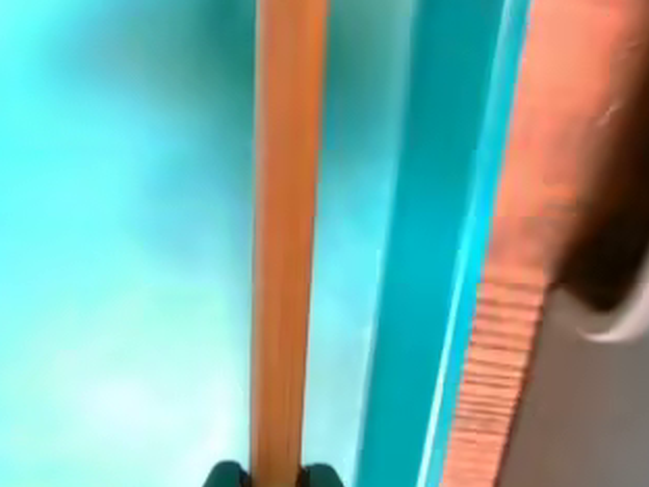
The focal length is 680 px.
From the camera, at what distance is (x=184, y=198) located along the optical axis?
0.457ft

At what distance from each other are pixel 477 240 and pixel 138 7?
0.078 m

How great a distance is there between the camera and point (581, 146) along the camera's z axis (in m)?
0.141

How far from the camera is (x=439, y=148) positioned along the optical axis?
5.14 inches

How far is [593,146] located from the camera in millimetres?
142

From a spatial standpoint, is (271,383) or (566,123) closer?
(271,383)

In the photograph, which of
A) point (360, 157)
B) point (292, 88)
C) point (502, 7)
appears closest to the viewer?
point (292, 88)

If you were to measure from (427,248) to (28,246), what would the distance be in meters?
0.085

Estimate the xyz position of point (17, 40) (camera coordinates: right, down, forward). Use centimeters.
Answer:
(-5.9, -3.9, 12.6)

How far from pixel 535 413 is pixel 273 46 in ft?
0.364

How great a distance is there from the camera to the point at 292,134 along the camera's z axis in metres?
0.074

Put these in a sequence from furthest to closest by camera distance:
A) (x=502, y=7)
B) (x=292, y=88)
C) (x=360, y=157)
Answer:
1. (x=360, y=157)
2. (x=502, y=7)
3. (x=292, y=88)

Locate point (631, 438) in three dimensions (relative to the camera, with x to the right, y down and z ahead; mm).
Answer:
(52, 33, 118)

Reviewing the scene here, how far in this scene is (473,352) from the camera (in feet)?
0.514

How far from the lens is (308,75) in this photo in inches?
2.84

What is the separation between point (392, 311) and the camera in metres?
0.148

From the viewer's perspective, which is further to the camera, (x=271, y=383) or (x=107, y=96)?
(x=107, y=96)

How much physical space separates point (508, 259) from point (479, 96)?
42 millimetres

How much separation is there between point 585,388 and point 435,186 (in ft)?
0.158

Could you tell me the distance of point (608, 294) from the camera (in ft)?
0.478

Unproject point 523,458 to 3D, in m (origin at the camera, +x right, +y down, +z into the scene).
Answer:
(0.045, 0.049, 0.156)
